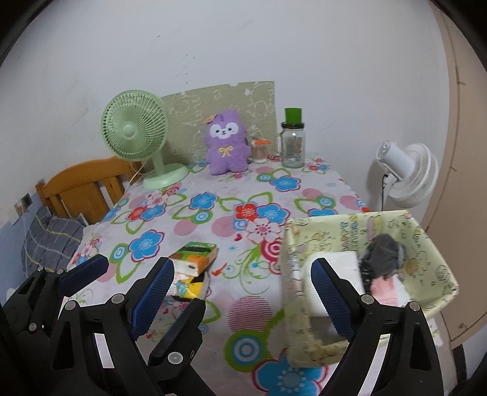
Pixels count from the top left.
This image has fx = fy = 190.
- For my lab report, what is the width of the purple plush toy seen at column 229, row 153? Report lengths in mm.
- Approximately 126 mm
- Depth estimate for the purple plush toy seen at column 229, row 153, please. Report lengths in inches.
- Approximately 21.8 in
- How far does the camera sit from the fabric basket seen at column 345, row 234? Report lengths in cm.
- Approximately 21.6 cm
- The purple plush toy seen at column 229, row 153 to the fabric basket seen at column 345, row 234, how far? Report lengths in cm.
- Approximately 42.9 cm
